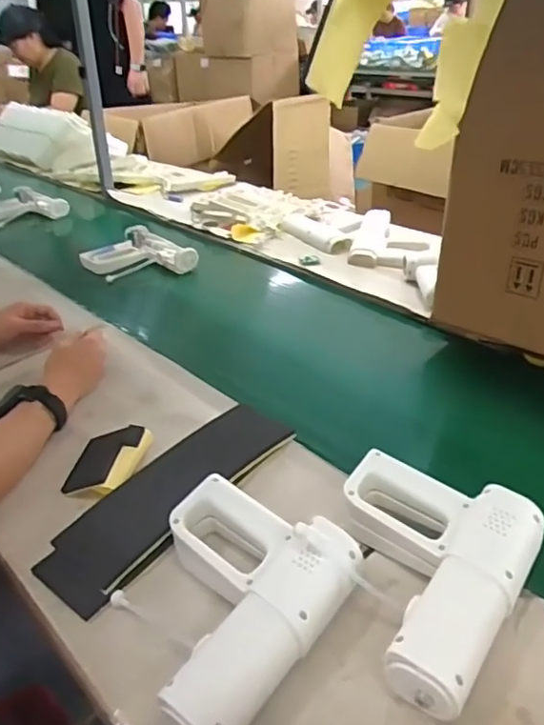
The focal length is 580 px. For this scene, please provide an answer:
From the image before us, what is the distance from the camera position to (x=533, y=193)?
0.778m

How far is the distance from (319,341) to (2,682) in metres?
0.745

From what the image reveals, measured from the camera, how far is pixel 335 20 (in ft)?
1.346

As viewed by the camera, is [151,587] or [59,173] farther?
[59,173]

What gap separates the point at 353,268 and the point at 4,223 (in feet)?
3.920

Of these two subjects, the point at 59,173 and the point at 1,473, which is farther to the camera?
the point at 59,173

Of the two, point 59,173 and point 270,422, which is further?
point 59,173

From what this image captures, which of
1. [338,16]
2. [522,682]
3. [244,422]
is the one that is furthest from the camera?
[244,422]

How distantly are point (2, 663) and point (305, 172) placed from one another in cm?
199.1

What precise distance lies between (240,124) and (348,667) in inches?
104.56

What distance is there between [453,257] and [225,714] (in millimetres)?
700

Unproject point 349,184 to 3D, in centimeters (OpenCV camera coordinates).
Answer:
(33.0, -76.1, 249.3)

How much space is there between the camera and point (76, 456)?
760 millimetres

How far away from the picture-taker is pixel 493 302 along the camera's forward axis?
861 mm

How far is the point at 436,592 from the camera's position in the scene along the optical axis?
498mm

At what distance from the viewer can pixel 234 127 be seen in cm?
274.2

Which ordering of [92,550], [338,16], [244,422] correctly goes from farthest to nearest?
1. [244,422]
2. [92,550]
3. [338,16]

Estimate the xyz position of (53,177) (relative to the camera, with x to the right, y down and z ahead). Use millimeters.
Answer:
(-864, -732, 2317)

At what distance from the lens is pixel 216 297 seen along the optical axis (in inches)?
55.47

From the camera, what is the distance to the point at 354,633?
0.519 metres

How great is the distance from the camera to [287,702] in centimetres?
48.0

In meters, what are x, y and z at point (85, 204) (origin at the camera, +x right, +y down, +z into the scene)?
(-0.758, -0.643, 2.376)

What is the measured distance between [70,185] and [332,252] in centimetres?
145.5
